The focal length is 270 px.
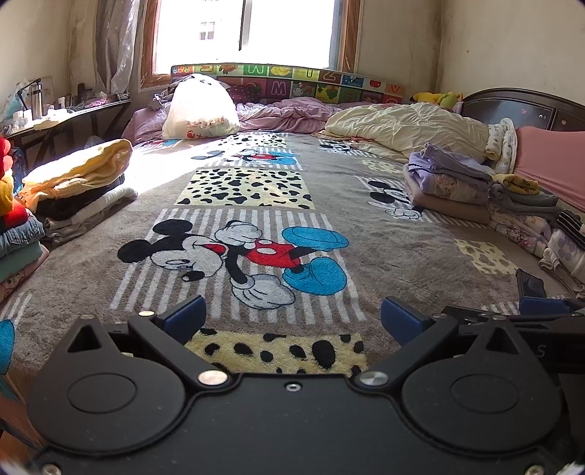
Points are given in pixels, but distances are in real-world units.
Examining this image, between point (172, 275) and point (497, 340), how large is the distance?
375 millimetres

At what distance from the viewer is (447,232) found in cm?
55.5

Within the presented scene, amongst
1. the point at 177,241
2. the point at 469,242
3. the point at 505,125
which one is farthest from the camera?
the point at 505,125

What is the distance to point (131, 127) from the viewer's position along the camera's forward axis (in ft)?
4.197

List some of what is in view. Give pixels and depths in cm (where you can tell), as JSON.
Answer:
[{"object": "cream duvet", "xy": [406, 128], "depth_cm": 105.1}, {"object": "grey cartoon-mouse blanket", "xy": [329, 204], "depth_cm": 61.4}, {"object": "pink pillow", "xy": [551, 160]}, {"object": "white plastic bag", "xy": [199, 109], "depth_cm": 116.0}, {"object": "cluttered side table", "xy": [65, 117]}]

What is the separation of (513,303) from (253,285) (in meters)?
0.442

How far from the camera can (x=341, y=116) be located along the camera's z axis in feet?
4.310

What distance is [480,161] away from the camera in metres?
1.024

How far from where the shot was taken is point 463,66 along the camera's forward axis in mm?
1385

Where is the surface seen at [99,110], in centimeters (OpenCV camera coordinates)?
(-122.3, -78.6, 125.0)

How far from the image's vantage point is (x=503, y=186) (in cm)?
55.3

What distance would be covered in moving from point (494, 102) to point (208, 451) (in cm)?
180.7

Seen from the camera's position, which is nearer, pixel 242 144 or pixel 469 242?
pixel 469 242

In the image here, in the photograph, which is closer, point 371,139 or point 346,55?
point 371,139

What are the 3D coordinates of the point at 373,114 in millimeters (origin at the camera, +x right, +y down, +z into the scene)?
(392, -598, 1212)

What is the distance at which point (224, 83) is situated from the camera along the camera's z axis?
151.5cm

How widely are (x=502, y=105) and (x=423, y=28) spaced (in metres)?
1.007

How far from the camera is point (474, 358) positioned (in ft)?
0.201
